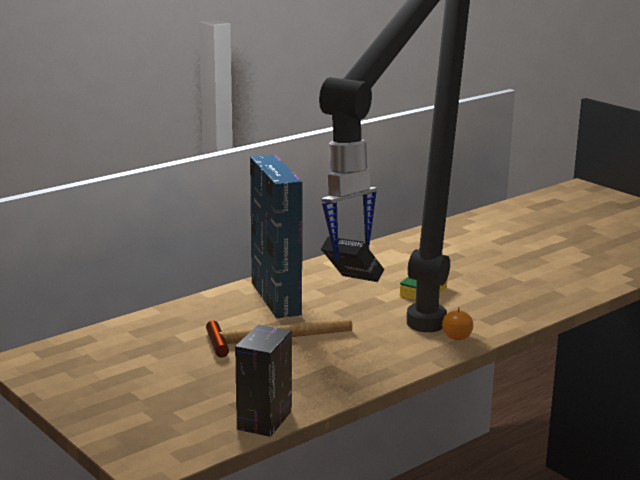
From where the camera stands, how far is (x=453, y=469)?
3.484 metres

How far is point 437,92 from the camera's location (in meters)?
2.117

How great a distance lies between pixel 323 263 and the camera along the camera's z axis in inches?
100.43

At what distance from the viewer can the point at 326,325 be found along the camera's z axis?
2.199 metres

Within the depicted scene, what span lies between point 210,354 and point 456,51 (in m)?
0.731

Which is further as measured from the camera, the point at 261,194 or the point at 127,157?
the point at 127,157

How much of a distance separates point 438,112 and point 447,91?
0.043m

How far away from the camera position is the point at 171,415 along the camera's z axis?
6.279 feet

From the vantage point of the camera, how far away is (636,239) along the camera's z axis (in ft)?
8.902

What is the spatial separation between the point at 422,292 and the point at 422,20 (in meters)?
0.551

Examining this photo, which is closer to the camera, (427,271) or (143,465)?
(143,465)

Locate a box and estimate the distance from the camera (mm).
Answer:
(263, 380), 1818 mm

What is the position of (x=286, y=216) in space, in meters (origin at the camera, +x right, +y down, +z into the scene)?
(-0.066, -0.046, 2.202)

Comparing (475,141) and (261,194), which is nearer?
(261,194)

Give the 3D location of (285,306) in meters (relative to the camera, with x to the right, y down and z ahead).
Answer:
(-0.070, 0.134, 2.272)

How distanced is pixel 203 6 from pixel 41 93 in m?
0.838

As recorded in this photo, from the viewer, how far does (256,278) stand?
7.855 ft

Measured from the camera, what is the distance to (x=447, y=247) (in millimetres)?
2651
